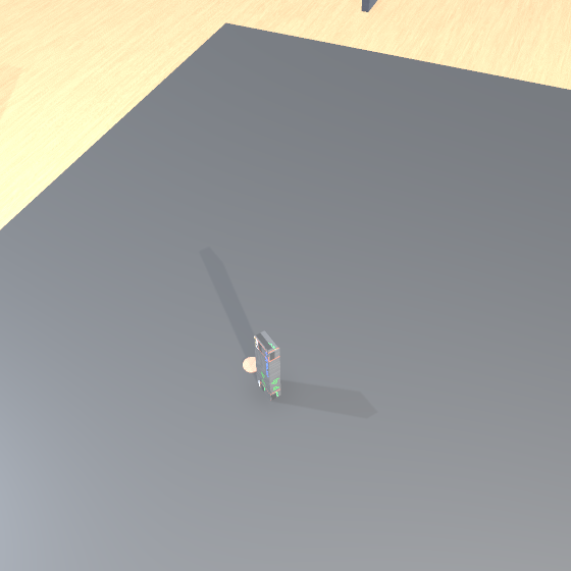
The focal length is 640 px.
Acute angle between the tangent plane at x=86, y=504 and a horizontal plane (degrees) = 0
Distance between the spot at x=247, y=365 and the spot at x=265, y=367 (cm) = 8
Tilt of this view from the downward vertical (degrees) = 43
